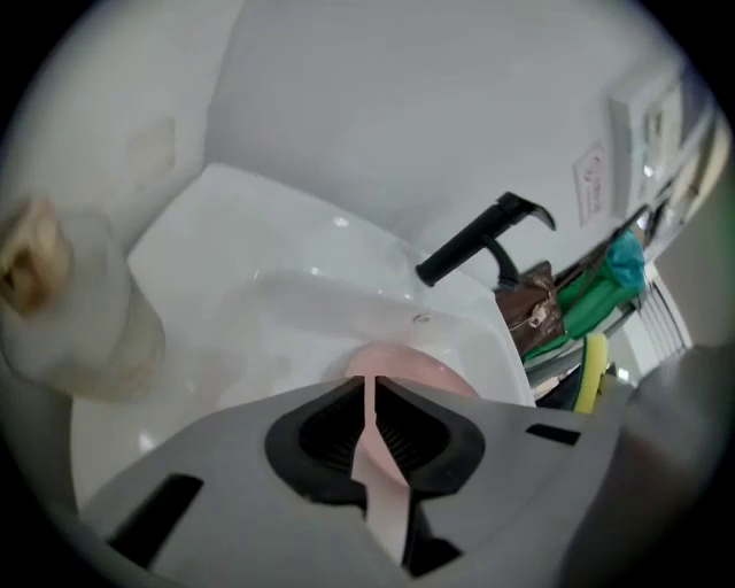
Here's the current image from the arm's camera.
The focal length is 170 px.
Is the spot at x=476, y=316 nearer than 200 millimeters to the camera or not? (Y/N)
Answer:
N
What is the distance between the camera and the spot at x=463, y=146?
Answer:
190 millimeters
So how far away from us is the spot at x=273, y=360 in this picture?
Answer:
201 millimeters
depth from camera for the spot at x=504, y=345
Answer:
361 millimeters
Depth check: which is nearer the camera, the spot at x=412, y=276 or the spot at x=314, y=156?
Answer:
the spot at x=314, y=156
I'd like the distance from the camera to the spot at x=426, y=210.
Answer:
279 millimeters
